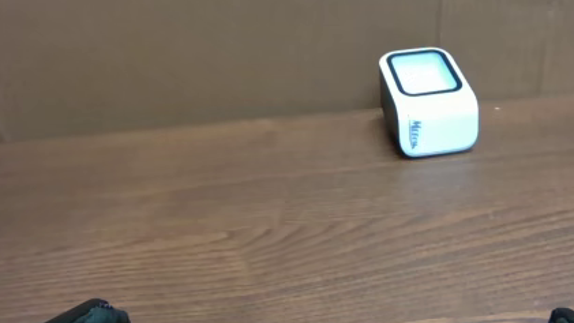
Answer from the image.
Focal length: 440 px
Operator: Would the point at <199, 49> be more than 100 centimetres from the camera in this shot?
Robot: no
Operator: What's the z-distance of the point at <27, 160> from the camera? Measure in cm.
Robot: I'd say 59.5 centimetres.
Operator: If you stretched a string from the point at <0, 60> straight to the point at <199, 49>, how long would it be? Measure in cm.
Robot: I get 27.5 centimetres.
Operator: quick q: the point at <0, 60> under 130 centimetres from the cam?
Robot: yes
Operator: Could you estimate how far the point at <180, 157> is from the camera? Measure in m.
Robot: Its depth is about 0.550 metres.
